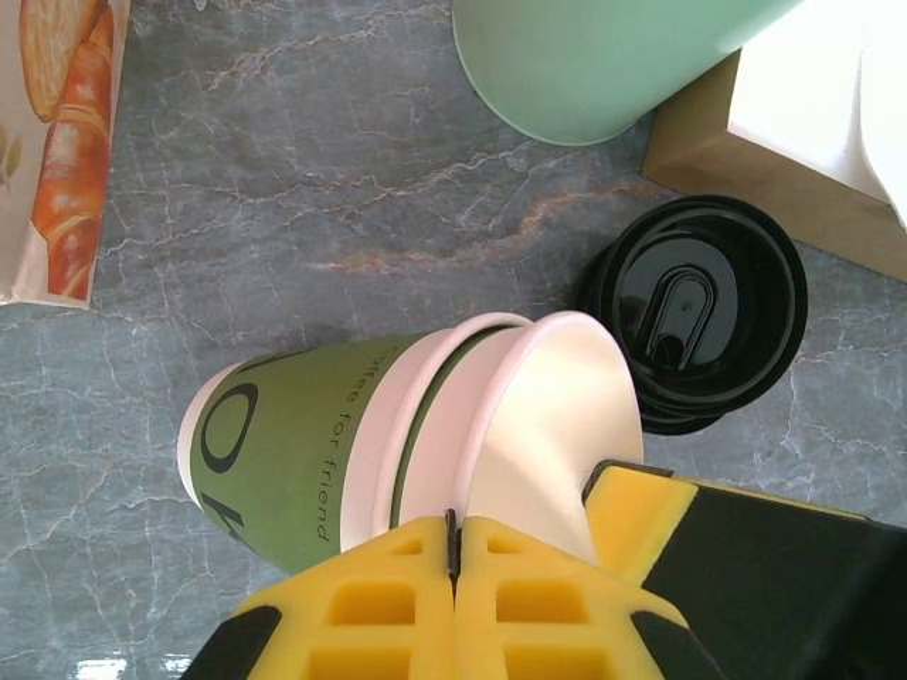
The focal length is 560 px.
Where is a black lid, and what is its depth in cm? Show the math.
Location: (697, 291)
Opposite edges: (649, 211), (753, 398)
Size in the image = sqrt((753 - 649)**2 + (398 - 211)**2) = 214 px
Physical size ~ 9.1 cm
Depth = focal length * physical size / size in the image = 560 * 9.1 / 214 = 23.8 cm
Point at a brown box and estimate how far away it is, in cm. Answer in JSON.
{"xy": [697, 155], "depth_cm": 23.2}
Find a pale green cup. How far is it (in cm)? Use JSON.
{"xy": [569, 70], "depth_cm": 20.1}
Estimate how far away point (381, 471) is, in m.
0.109
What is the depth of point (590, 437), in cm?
16.0
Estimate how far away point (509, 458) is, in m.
0.151
